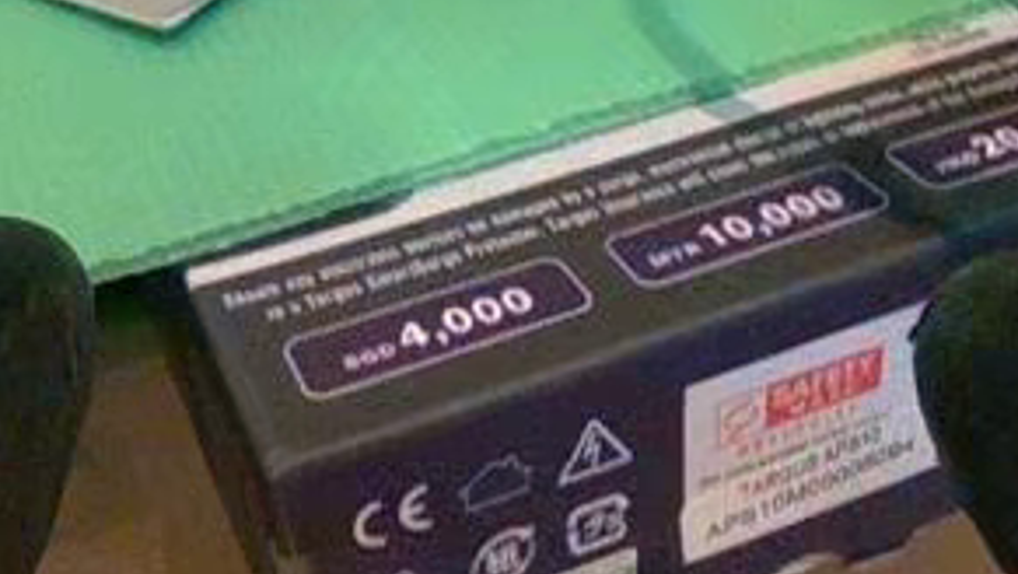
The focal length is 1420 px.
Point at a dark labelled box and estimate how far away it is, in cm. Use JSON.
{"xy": [533, 411], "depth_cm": 16.0}
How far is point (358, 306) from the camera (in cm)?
17.1
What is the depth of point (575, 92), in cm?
20.1
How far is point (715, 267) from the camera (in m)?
0.17
